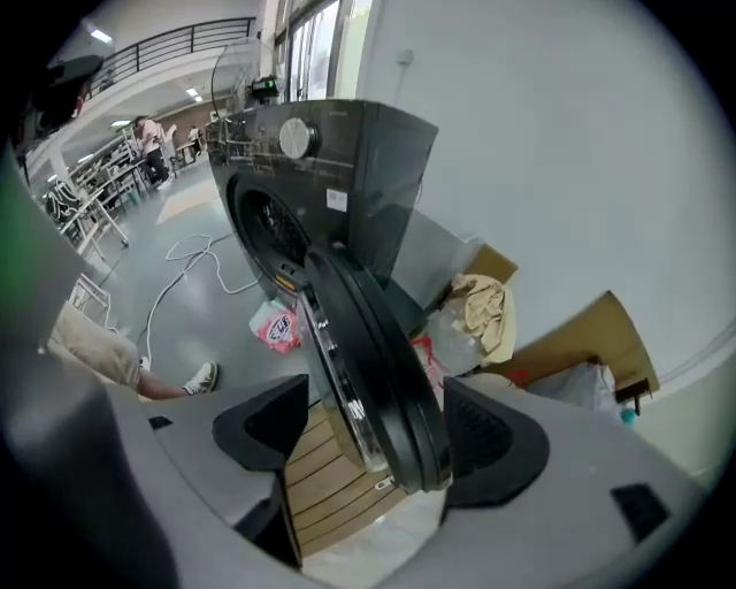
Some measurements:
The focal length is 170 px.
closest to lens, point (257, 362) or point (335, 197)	Point (335, 197).
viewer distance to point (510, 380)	22.9 inches.
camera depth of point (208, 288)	34.6 inches.
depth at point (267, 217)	25.2 inches.
